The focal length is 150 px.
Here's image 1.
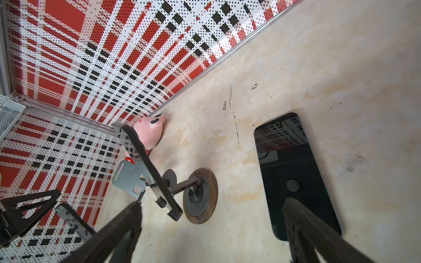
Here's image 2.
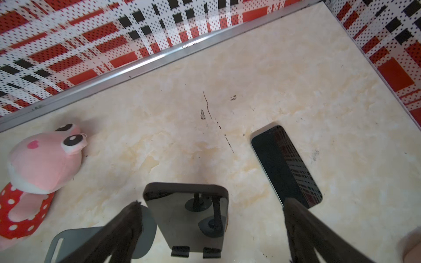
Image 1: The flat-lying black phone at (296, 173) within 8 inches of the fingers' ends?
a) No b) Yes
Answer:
b
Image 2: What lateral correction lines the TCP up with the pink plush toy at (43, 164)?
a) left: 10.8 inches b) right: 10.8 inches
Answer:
a
